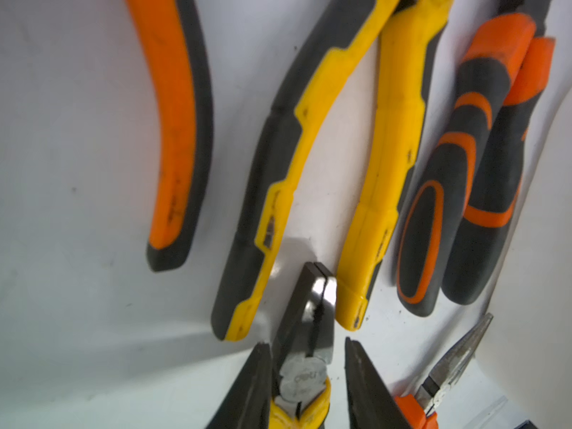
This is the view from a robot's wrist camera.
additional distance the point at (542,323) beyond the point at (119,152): 7.1 centimetres
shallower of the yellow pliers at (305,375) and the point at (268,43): the point at (268,43)
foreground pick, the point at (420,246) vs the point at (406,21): the point at (406,21)
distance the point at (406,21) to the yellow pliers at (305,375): 11.8 centimetres
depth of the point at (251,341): 10.1 centimetres
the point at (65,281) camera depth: 6.9 centimetres
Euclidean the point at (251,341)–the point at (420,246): 8.3 centimetres
